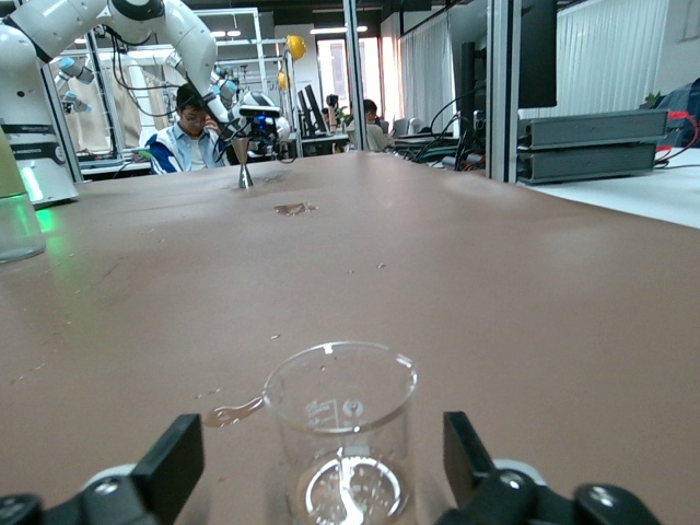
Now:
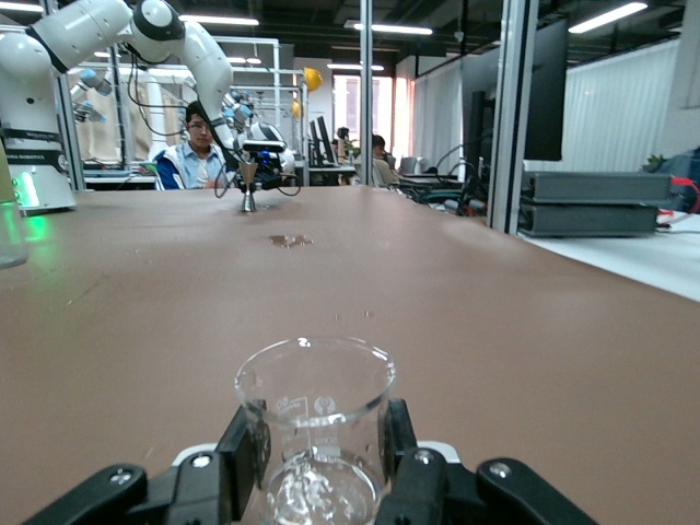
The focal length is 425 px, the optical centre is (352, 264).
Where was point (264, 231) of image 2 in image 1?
[267, 202]
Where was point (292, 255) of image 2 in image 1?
[299, 221]
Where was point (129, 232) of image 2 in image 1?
[136, 216]
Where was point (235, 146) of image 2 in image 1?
[230, 118]
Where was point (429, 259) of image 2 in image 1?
[432, 213]
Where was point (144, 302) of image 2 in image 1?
[166, 276]
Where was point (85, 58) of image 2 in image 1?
[67, 45]
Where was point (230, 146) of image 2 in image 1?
[225, 119]
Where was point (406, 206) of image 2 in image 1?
[404, 166]
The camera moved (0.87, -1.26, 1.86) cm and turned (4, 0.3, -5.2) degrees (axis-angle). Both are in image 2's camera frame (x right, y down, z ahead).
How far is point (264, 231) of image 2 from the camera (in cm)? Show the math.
Match in image 1: (267, 202)
Lens distortion: small
Corrected for the turn = (267, 202) rotated by (-4, -0.3, 5.2) degrees = (270, 224)
Parallax in y = 224 - 231 = -7 px, too small to triangulate
Depth by eye ≈ 80.9 cm
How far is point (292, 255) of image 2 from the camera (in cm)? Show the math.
Match in image 1: (299, 221)
Lens distortion: small
Corrected for the turn = (299, 221) rotated by (-4, -0.3, 5.2) degrees = (300, 246)
Parallax in y = 246 - 255 = -9 px, too small to triangulate
Depth by eye ≈ 62.1 cm
